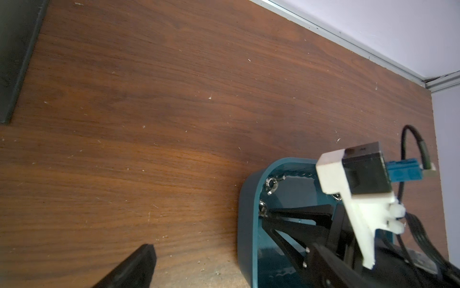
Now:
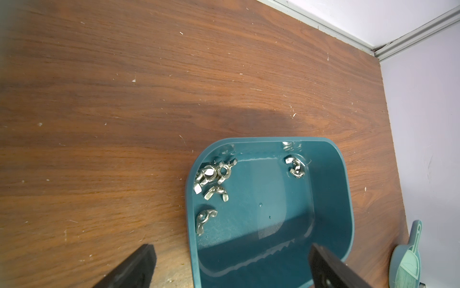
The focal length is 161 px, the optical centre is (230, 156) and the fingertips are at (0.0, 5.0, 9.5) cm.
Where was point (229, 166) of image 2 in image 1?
[277, 180]
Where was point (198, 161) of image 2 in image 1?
[266, 172]
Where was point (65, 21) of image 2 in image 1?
[169, 49]
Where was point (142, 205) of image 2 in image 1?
[204, 202]
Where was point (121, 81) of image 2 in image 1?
[201, 98]
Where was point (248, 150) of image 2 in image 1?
[296, 168]
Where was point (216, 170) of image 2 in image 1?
[268, 182]
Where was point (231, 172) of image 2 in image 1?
[278, 185]
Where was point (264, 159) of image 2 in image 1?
[308, 179]
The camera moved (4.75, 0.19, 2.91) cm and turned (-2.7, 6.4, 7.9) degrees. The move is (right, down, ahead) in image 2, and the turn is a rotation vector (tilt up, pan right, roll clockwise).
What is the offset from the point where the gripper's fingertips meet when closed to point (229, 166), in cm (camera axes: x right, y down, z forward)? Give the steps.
Match in image 1: (277, 180)
Lens distortion: small
Without the rotation = (277, 180) rotated by (2.7, -6.4, -7.9) degrees = (260, 167)
Disparity in x = 260 − 229 = 31 px
Pixels from centre = 260 − 230 = 30 px
Depth = (focal length × move right − pixels from centre × move ahead) / disparity = (161 × 4.75 − 30 × 2.91) / 31 = (764.75 − 87.3) / 31 = 677.45 / 31 = 21.9 cm
Right of the camera = (x − centre x) × depth / focal length = (229 − 230) × 21.9 / 161 = -0.1 cm
Down from the camera = (y − centre y) × depth / focal length = (166 − 156) × 21.9 / 161 = 1.4 cm
From the fingertips = (right, down, depth) − fingertips = (-0.1, 1.4, 21.9) − (0.0, 5.0, 9.5) = (-0.1, -3.6, 12.4) cm
Between the fingers? no
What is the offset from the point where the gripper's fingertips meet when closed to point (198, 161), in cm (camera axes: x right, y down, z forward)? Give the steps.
Match in image 1: (266, 172)
Lens distortion: small
Without the rotation = (266, 172) rotated by (2.7, -6.4, -7.9) degrees = (249, 160)
Disparity in x = 249 − 198 = 51 px
Pixels from centre = 249 − 230 = 19 px
Depth = (focal length × move right − pixels from centre × move ahead) / disparity = (161 × 4.75 − 19 × 2.91) / 51 = (764.75 − 55.29) / 51 = 709.46 / 51 = 13.9 cm
Right of the camera = (x − centre x) × depth / focal length = (198 − 230) × 13.9 / 161 = -2.8 cm
Down from the camera = (y − centre y) × depth / focal length = (161 − 156) × 13.9 / 161 = 0.4 cm
From the fingertips = (right, down, depth) − fingertips = (-2.8, 0.4, 13.9) − (0.0, 5.0, 9.5) = (-2.8, -4.6, 4.4) cm
Between the fingers? no
